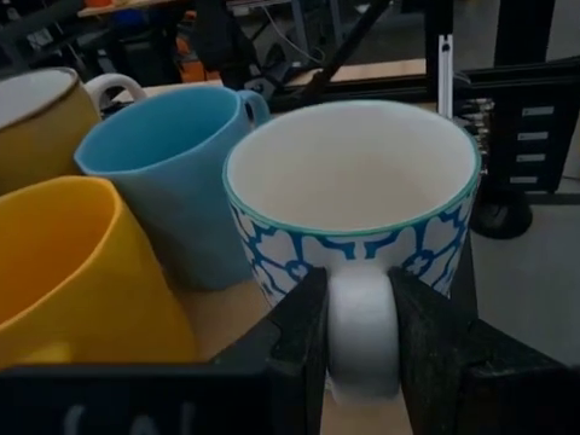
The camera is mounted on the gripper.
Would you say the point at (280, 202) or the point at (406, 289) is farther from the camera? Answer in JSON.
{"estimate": "point at (280, 202)"}
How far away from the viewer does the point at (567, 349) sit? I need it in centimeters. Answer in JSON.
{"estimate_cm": 112.4}
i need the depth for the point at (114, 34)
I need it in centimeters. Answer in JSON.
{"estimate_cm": 308.7}
